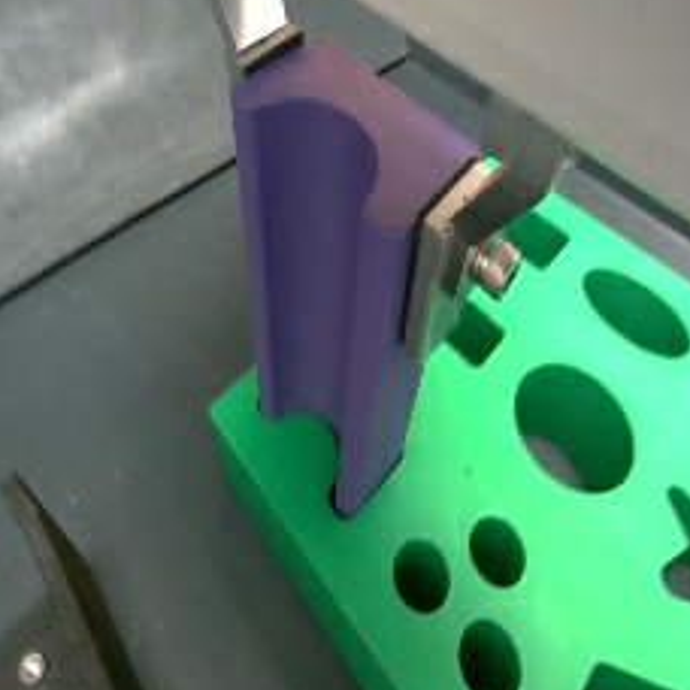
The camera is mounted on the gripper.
[request] Is the surface at (x=186, y=612) further away from the camera than the block seen at (x=334, y=270)?
[reply] Yes
[request] Is it the surface at (x=273, y=682) or the surface at (x=537, y=458) that's closer to the camera?
[reply] surface at (x=273, y=682)
[request] distance camera the surface at (x=1, y=400)
Give it in cm. A rough figure will do. Number only.
[reply] 27
[request] As seen in the photo, which lies farther from the camera: the surface at (x=167, y=555) or the surface at (x=140, y=416)?
[reply] surface at (x=140, y=416)
[request] Give me the depth of the surface at (x=661, y=440). Give it in cm. A rough figure will do. Number only.
[reply] 21
